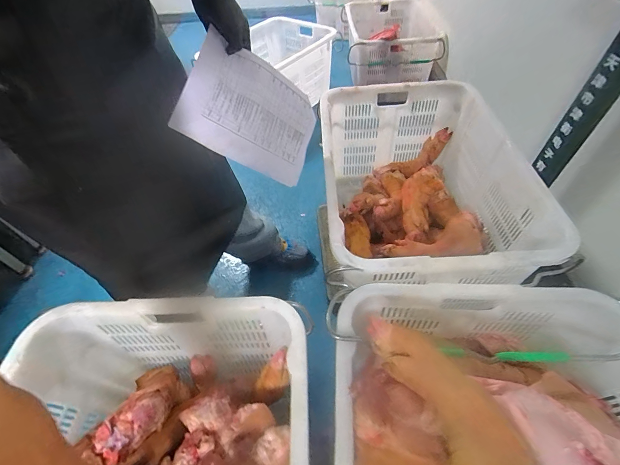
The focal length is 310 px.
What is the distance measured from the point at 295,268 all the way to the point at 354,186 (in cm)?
38.5

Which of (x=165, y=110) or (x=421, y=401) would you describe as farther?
(x=165, y=110)

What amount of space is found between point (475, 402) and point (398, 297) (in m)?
0.201

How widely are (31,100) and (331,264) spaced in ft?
2.642

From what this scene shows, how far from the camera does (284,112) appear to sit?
66.0cm

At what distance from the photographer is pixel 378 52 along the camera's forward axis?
62.13 inches

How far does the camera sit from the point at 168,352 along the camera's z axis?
665 millimetres

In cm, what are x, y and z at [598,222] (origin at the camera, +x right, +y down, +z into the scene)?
(74.5, -2.6, 79.0)

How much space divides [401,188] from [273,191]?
0.593 metres

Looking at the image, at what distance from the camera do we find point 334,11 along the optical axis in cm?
210.2

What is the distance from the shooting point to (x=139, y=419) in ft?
1.827

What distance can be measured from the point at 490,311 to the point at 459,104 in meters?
0.715

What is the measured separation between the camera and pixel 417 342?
400mm

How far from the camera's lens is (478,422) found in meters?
0.338

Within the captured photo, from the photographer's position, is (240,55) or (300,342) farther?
(240,55)

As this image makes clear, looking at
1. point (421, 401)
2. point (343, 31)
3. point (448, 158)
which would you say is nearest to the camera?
point (421, 401)

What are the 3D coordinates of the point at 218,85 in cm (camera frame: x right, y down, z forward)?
(-17.0, -27.2, 56.7)

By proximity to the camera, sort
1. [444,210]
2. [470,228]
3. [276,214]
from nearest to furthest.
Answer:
[470,228] < [444,210] < [276,214]

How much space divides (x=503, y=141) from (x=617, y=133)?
0.760 feet

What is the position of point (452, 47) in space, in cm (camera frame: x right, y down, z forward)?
(63.9, -83.0, 137.1)

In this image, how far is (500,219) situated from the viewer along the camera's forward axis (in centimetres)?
79.5

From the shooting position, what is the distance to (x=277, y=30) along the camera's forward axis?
5.803 feet

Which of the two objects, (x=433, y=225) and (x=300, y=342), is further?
(x=433, y=225)
